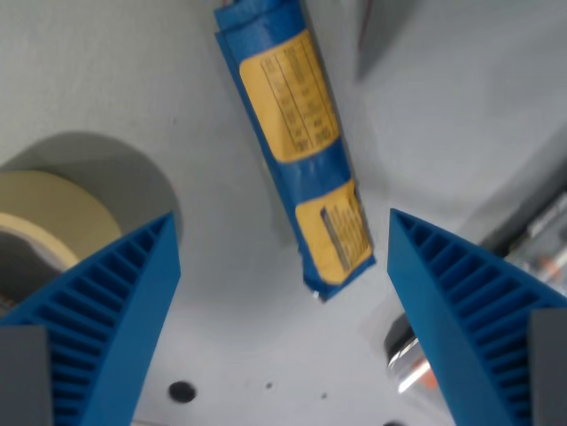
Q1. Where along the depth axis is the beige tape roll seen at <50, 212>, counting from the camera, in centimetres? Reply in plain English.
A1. I'd say 25.0 cm.

